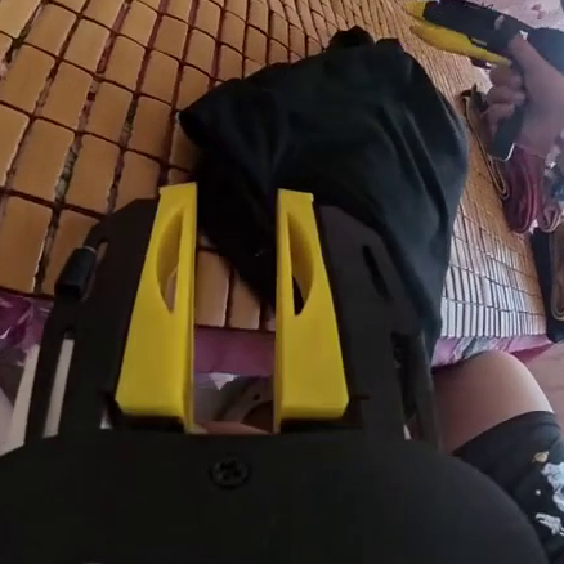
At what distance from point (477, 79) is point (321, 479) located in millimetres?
1292

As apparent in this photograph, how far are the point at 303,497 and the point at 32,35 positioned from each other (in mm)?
244

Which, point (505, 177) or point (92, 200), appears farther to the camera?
point (505, 177)

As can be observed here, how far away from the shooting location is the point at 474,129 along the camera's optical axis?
69.8 cm

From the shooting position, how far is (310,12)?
1.214 feet

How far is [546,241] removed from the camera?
81.1cm

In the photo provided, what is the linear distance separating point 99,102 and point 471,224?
552 millimetres

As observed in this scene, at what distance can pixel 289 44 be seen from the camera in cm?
31.0

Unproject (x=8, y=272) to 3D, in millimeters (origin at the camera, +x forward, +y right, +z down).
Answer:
(139, -125, 3)

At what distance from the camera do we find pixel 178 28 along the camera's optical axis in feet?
0.719

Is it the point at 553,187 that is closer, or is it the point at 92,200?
the point at 92,200

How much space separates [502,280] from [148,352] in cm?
67.8

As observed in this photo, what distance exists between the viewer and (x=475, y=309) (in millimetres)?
482

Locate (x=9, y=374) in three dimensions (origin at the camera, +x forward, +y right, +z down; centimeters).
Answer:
(17.6, -15.5, 6.4)

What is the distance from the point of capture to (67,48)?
160mm

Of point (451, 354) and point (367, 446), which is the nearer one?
point (367, 446)

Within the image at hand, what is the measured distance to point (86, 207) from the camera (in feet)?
0.541

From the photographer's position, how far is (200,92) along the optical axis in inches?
8.88

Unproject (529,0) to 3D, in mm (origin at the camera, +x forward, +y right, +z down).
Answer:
(1430, 1567, -1519)

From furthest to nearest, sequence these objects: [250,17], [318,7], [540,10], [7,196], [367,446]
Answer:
1. [540,10]
2. [318,7]
3. [250,17]
4. [7,196]
5. [367,446]

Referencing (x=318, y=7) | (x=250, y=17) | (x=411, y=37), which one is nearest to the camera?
(x=250, y=17)

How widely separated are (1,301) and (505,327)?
67.2 centimetres

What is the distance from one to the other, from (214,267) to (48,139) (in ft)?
0.391
